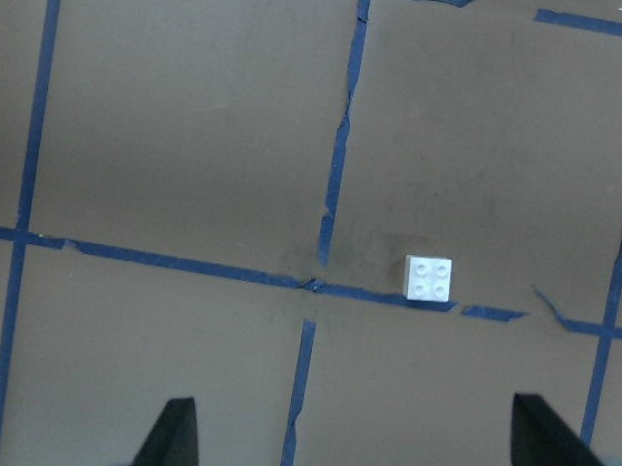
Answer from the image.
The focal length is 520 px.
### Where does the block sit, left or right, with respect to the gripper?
In the photo, the block is found to the right of the gripper.

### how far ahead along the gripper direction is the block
Along the gripper's pointing direction, the block lies ahead of the fingertips by 0.237 m.

